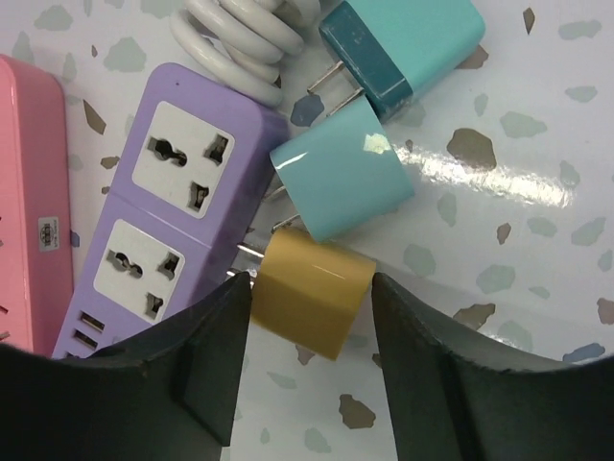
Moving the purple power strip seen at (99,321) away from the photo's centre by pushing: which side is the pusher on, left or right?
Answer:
right
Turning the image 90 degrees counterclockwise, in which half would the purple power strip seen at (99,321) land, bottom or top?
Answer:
bottom
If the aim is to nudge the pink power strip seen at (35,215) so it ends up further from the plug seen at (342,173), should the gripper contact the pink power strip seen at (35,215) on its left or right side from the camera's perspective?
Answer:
right
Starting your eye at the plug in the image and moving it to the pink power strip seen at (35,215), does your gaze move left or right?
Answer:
left
